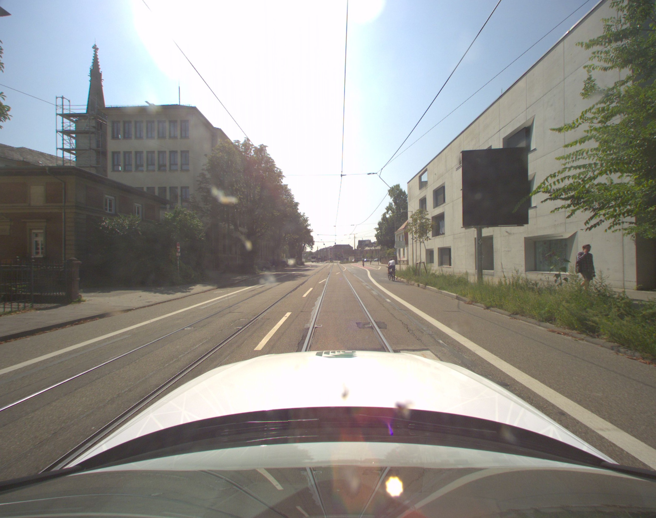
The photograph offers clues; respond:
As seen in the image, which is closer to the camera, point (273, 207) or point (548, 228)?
point (548, 228)

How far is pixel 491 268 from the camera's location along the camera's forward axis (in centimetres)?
2027

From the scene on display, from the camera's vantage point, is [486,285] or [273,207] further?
[273,207]

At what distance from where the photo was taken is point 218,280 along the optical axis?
19733 millimetres

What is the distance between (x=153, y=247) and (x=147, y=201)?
29.7 ft

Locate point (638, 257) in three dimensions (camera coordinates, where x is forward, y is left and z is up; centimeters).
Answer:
(945, -1180, 0)

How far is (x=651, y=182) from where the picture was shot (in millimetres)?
5281

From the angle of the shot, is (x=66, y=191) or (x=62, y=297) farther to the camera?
(x=66, y=191)

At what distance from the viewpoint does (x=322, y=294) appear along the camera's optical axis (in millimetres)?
10896

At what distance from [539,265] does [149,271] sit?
24.4 m

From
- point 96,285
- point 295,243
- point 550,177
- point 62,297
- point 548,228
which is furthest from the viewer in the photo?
point 295,243

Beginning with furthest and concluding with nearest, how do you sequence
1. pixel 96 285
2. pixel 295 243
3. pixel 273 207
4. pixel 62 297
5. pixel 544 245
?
pixel 295 243
pixel 273 207
pixel 96 285
pixel 544 245
pixel 62 297

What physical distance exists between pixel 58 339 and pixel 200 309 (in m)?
3.20

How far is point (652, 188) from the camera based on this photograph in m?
5.72

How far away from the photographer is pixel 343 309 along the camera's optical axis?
748 cm

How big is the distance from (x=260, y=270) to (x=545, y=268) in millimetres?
28023

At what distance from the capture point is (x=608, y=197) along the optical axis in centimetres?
751

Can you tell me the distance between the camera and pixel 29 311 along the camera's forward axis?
791 cm

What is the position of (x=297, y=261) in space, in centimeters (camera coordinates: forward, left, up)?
(7271, 1033, -110)

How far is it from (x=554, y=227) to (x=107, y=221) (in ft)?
85.5

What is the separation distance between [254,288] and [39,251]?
48.7 ft

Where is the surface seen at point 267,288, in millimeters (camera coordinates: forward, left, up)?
(13598, 3630, -1692)

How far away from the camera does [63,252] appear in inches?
620
